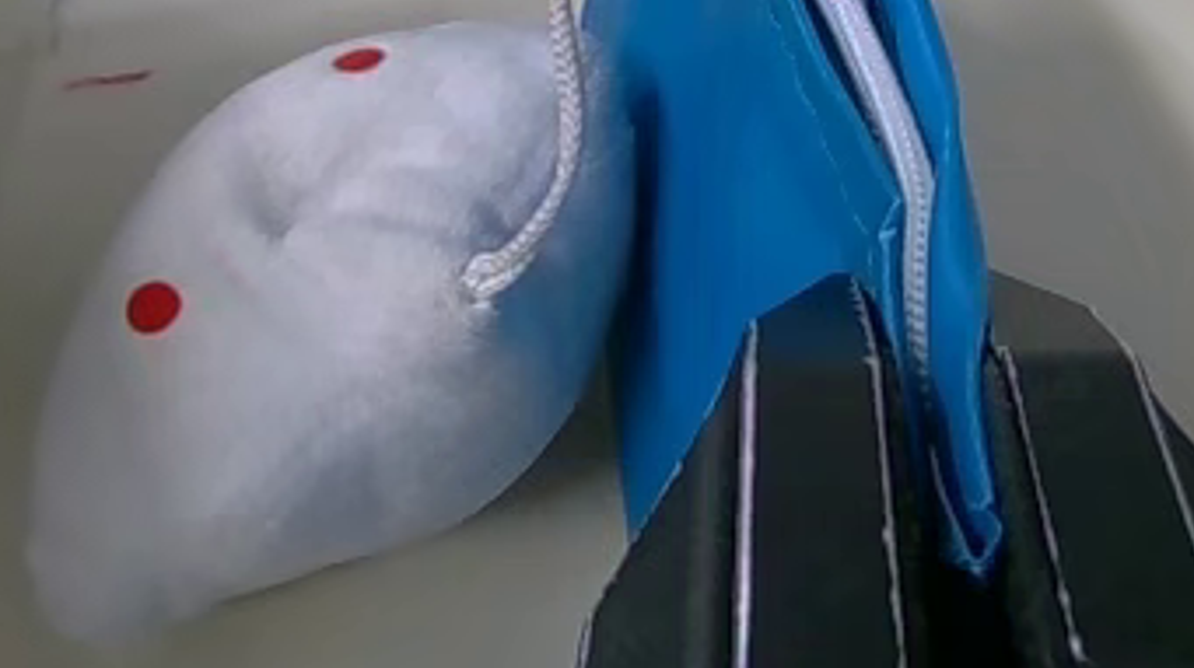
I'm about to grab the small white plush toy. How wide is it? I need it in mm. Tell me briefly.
Something like 74 millimeters.

